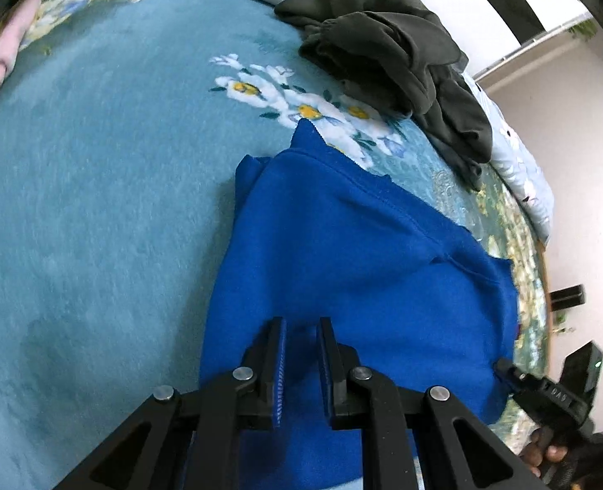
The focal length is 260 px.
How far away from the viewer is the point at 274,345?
0.088 metres

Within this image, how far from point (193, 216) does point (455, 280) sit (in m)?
0.224

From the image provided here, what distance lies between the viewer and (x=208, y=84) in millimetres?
183

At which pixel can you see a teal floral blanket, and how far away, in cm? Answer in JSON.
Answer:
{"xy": [91, 223], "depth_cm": 11.2}

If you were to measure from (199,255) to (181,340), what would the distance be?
0.163 ft

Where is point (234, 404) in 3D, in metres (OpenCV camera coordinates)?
(-0.019, 0.044, 0.060)

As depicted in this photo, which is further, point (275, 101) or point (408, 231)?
point (275, 101)

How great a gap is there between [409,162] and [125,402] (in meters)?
0.352

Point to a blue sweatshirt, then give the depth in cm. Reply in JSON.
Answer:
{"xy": [341, 256], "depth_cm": 13.9}

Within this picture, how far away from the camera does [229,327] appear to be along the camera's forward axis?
0.104m

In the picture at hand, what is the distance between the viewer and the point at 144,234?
12.8 cm

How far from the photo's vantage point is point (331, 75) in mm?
274

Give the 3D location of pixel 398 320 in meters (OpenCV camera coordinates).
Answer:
(0.066, 0.050, 0.160)

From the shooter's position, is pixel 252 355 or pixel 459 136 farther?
pixel 459 136

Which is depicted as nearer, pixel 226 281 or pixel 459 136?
pixel 226 281

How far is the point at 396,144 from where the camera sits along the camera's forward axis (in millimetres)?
286

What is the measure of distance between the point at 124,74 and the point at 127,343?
21.2cm

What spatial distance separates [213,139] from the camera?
16.9cm

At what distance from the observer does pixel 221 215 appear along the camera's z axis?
6.12 inches
